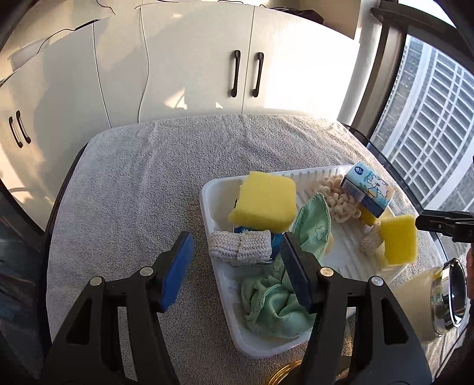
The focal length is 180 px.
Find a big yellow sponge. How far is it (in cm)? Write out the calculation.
Position in the image: (264, 201)
Edges: (238, 197), (296, 207)
Span in pixels = √((296 − 238)² + (207 − 197)²) = 59 px
Actual span ≈ 5.8 cm
Depth = focal length × actual span / span in pixels = 180 × 5.8 / 59 = 17.7 cm
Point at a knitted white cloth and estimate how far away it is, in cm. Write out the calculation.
Position in the image: (240, 246)
Edges: (208, 248), (271, 248)
Span in pixels = 271 − 208 = 63 px
Actual span ≈ 5.4 cm
Depth = focal length × actual span / span in pixels = 180 × 5.4 / 63 = 15.4 cm
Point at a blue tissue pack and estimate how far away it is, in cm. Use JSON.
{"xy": [367, 189], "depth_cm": 19.0}
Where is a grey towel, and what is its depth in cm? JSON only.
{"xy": [142, 184], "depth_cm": 24.2}
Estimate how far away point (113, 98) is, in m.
0.347
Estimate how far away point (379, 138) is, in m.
0.589
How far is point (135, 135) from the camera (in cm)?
32.8
